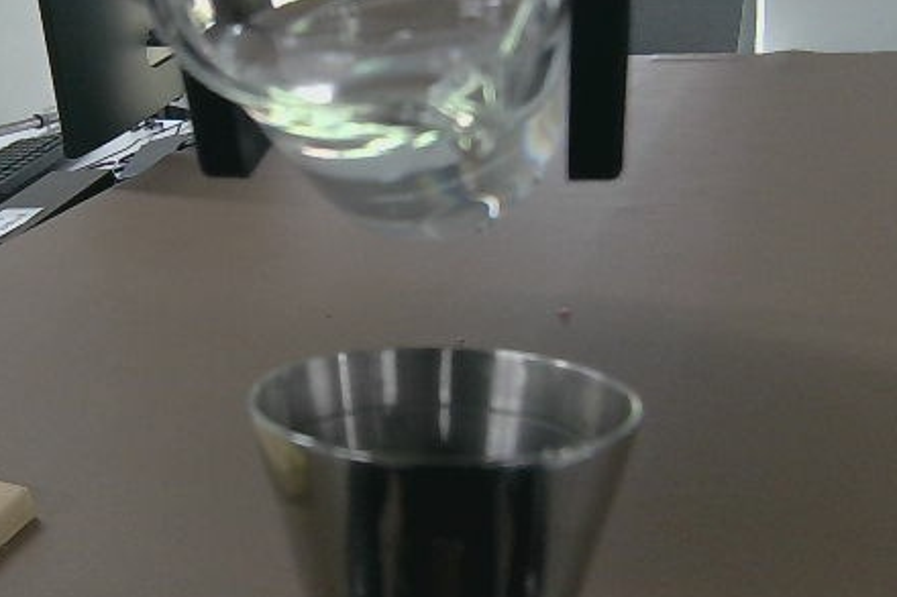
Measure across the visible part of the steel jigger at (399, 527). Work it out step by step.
Real size ≈ 3.7 cm
Opposite edges: (286, 527), (602, 527)
Size in pixels = 602 - 286 = 316 px
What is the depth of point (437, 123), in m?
0.103
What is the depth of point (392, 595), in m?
0.104
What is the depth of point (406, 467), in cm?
9.6
